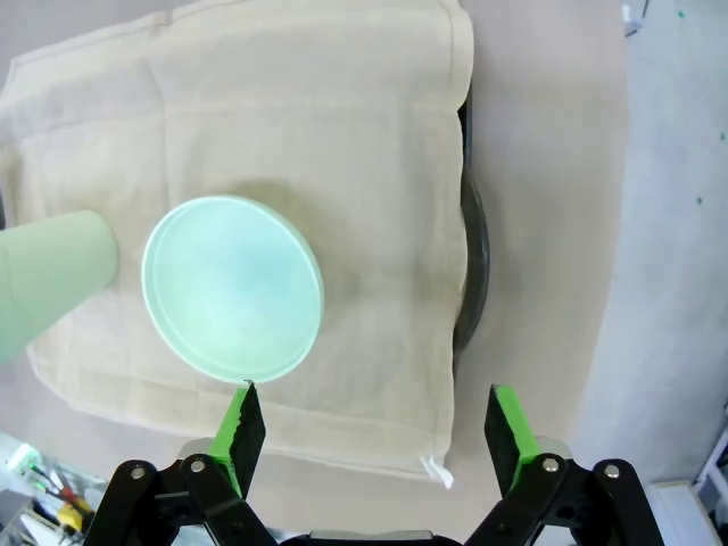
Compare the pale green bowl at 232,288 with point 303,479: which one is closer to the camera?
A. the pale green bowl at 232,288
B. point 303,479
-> A. the pale green bowl at 232,288
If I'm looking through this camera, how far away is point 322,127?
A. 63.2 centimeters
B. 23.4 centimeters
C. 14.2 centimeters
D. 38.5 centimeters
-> B. 23.4 centimeters
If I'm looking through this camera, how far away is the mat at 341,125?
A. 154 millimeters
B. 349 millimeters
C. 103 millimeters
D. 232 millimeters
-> D. 232 millimeters
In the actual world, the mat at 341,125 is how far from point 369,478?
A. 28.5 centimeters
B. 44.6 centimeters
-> A. 28.5 centimeters
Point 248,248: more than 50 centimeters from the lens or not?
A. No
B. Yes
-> A. No
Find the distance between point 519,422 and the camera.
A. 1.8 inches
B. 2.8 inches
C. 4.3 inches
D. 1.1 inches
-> C. 4.3 inches
